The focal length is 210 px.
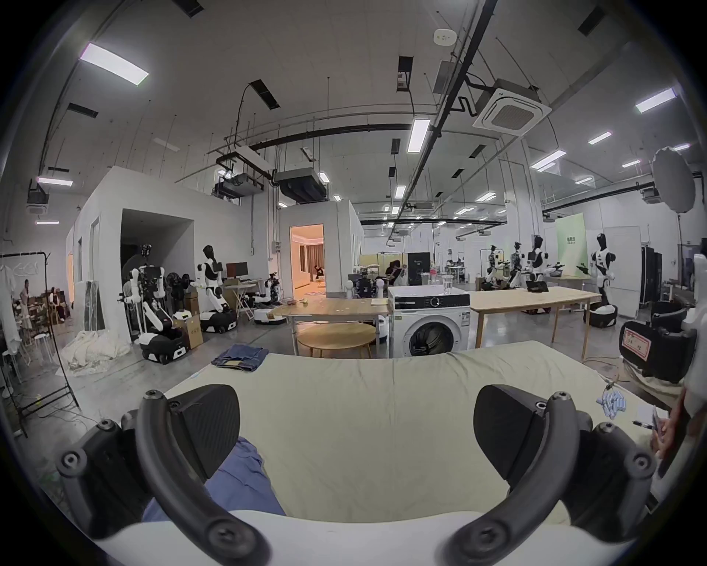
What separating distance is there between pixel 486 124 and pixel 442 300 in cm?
317.0

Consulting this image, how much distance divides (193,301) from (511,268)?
308.70 inches

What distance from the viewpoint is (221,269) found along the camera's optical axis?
10.924 feet

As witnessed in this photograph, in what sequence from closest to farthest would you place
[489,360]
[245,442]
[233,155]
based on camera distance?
[245,442], [489,360], [233,155]

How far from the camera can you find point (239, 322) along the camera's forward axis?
3830 millimetres

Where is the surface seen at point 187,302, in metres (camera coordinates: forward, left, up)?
(3.655, 3.635, -0.417)

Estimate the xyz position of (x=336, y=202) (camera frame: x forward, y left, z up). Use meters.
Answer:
(6.336, 0.572, 2.592)

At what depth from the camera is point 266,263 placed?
19.117ft

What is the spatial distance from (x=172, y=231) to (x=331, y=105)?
5.059 m

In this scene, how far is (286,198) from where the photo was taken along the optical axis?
643.6 centimetres

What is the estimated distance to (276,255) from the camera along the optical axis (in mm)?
6343

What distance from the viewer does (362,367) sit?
3.290ft

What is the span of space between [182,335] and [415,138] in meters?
4.994

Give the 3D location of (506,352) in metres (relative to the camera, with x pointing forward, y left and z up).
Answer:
(0.921, -0.842, -0.382)

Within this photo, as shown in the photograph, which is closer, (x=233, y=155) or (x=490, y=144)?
(x=233, y=155)

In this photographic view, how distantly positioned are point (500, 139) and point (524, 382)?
7.791m

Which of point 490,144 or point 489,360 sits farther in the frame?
point 490,144

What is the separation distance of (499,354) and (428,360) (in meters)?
0.404

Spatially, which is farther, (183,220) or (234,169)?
(234,169)

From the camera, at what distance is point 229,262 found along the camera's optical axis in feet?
16.584

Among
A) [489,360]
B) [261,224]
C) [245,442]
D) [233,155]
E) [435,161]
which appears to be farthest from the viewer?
[435,161]

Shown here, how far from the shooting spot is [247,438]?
0.470 m

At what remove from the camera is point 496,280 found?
17.657 feet
